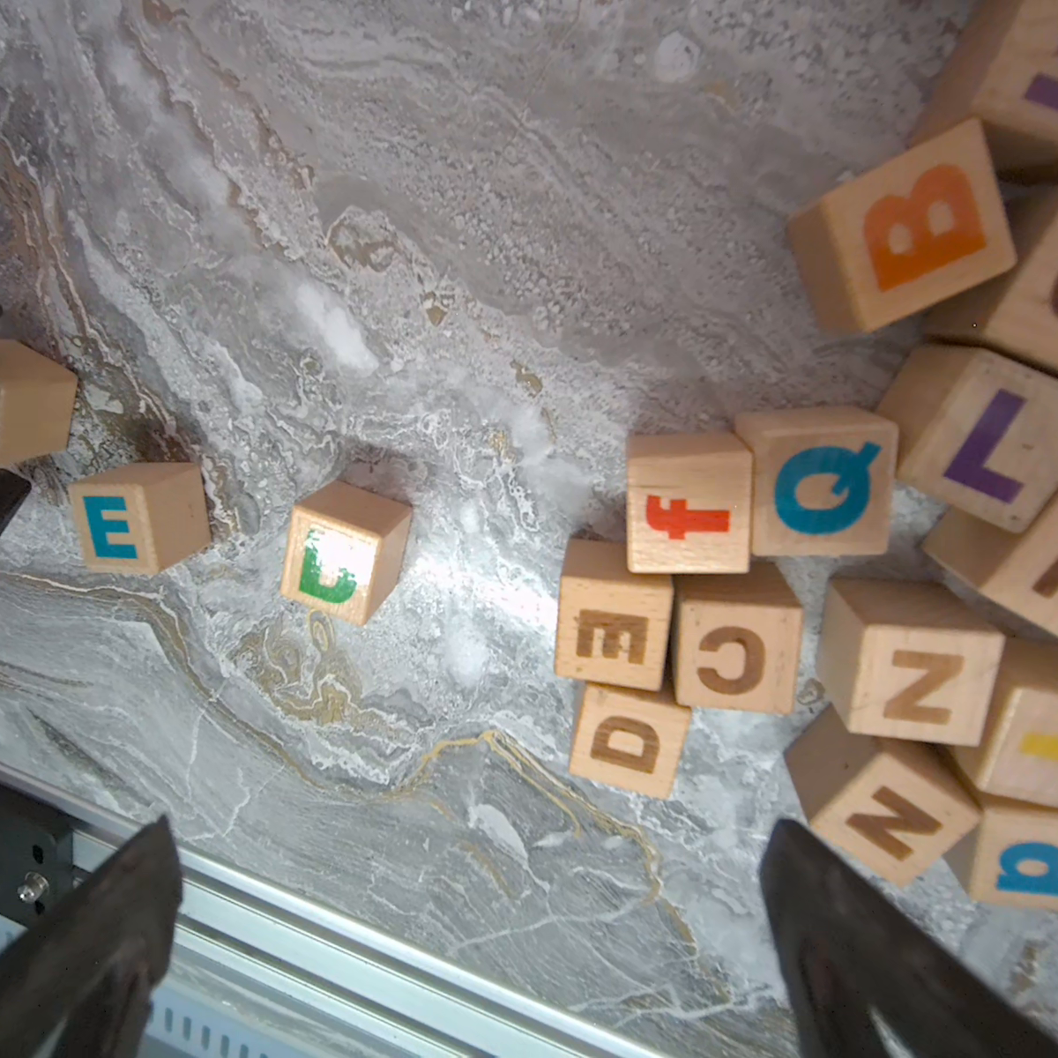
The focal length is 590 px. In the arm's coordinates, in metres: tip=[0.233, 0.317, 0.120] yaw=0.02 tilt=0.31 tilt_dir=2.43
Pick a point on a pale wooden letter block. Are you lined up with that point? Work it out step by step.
Pale wooden letter block: pixel (999, 428)
Spot straight below the gripper: (541, 594)
Gap right in the picture ≈ 0.100 m
Gap up in the picture ≈ 0.058 m
Picture right, in the arm's axes = (cos(yaw), sin(yaw)) = (cos(0.02), sin(0.02)) = (1.000, 0.020)
Picture up, in the arm's axes = (-sin(yaw), cos(yaw)) = (-0.020, 1.000)
Move = gap right × picture right + gap up × picture up = 0.100 × (1.000, 0.020) + 0.058 × (-0.020, 1.000) = (0.099, 0.060) m
New position = tip + move = (0.233, 0.317) + (0.099, 0.060) = (0.332, 0.377) m
Distance to move = √(0.099² + 0.060²) = 0.116 m
Lined up (within 0.02 m)? 0.116 ≥ 0.02, so no
